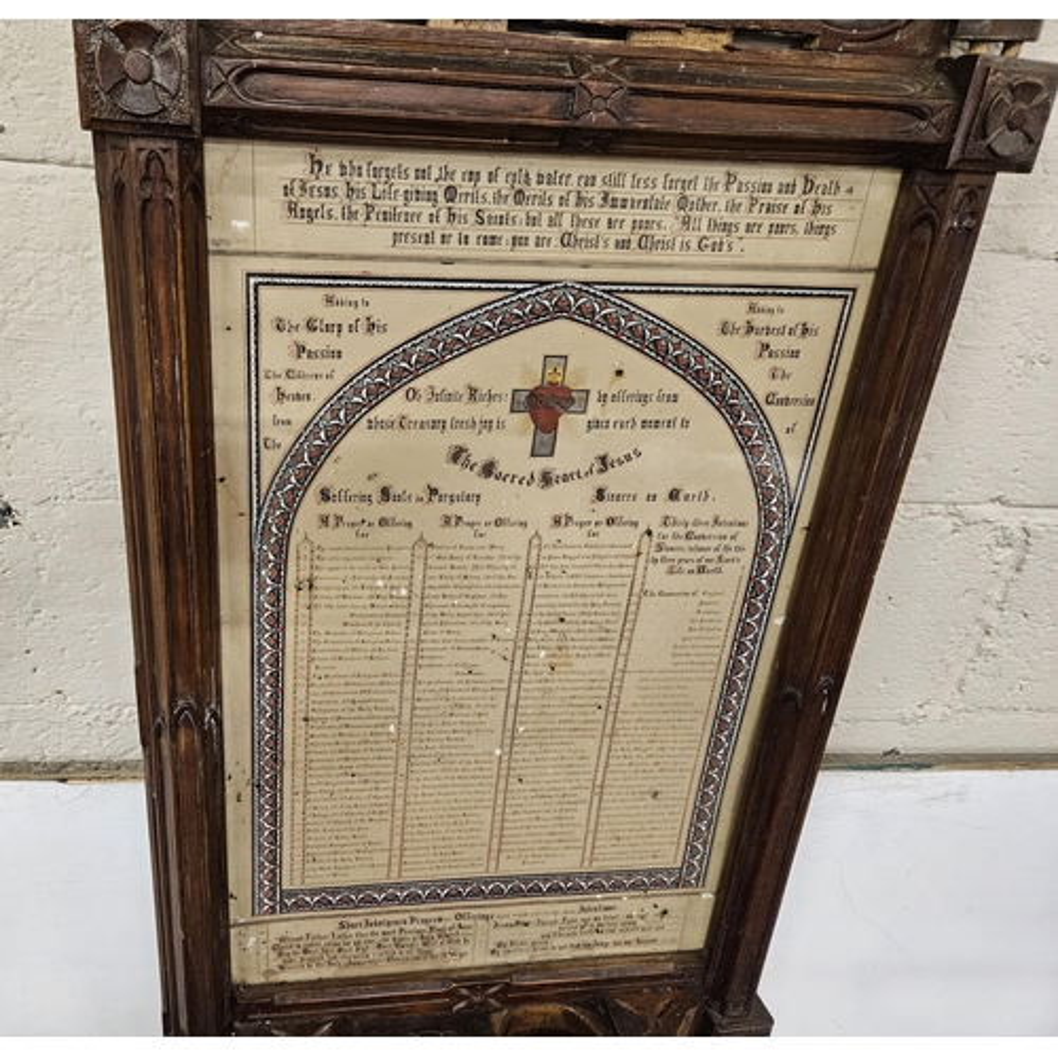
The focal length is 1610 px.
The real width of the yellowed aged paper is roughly 0.43m.
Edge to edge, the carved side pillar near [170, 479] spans 0.06m.
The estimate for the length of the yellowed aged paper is 0.62m.
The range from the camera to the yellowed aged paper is 1.22m.
